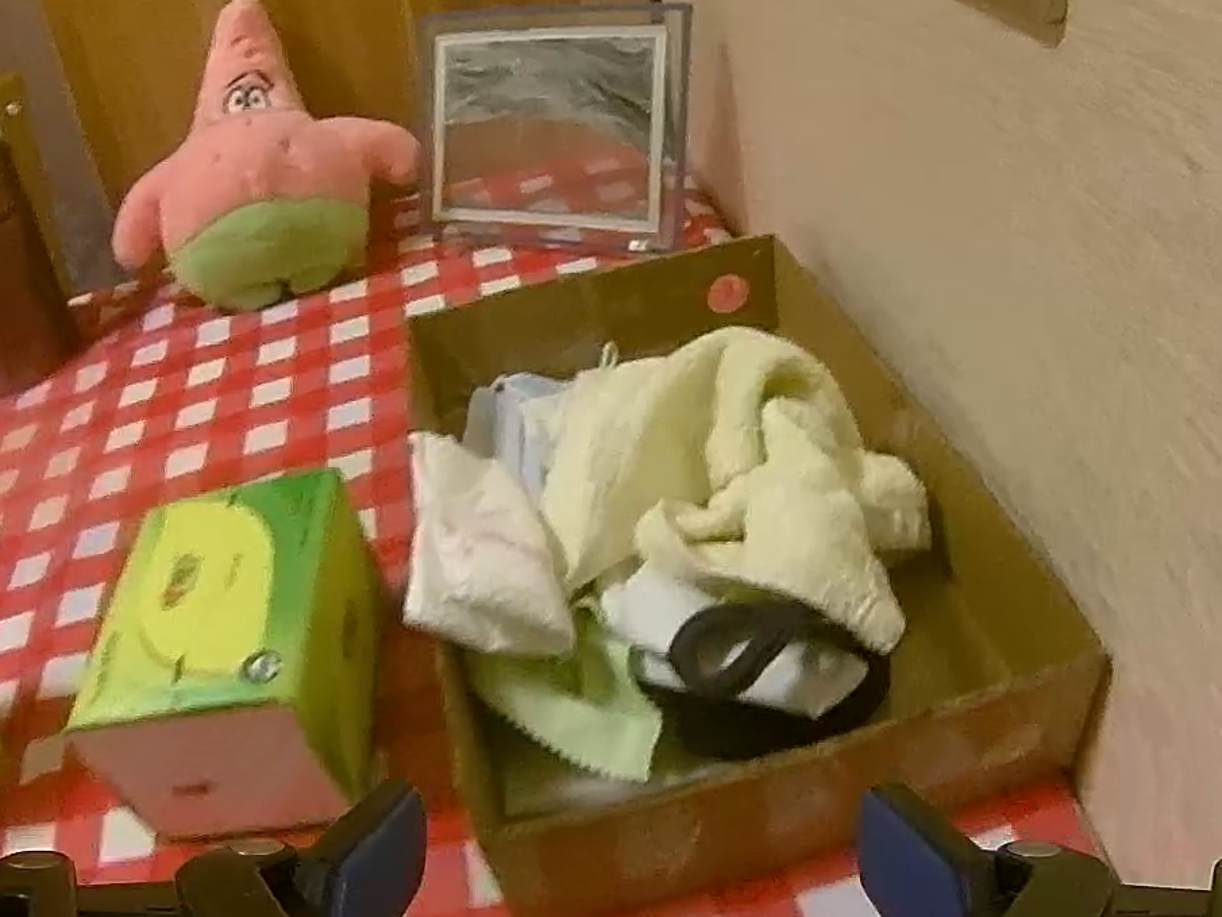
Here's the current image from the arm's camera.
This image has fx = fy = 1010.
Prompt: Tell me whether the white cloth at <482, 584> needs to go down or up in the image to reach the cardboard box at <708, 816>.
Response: down

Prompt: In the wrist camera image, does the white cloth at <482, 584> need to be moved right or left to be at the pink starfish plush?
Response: left

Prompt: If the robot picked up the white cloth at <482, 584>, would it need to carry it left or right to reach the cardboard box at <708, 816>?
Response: right

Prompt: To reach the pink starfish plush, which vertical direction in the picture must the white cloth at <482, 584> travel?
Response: up

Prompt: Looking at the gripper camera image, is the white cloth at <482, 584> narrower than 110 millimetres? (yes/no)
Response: yes

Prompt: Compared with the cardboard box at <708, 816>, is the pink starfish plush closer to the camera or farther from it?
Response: farther

